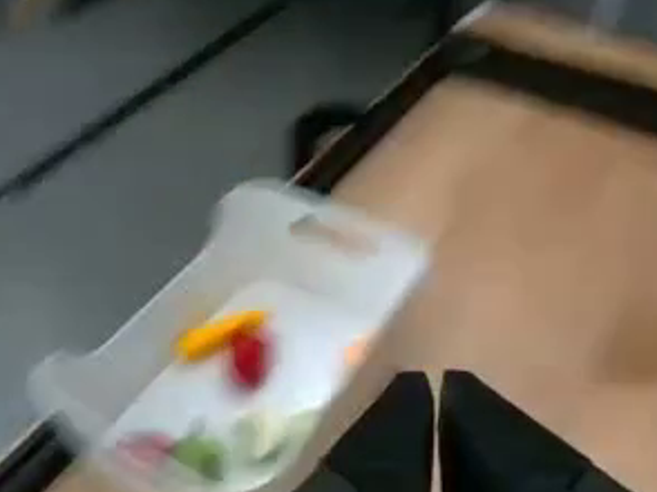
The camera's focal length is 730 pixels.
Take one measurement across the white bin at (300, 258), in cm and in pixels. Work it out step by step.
True size ≈ 21.1 cm
Opposite edges: (110, 477), (387, 226)
Size in pixels = √((387 − 110)² + (477 − 226)²) = 374 px
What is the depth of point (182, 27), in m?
2.404
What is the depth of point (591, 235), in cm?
56.7
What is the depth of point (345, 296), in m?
0.496
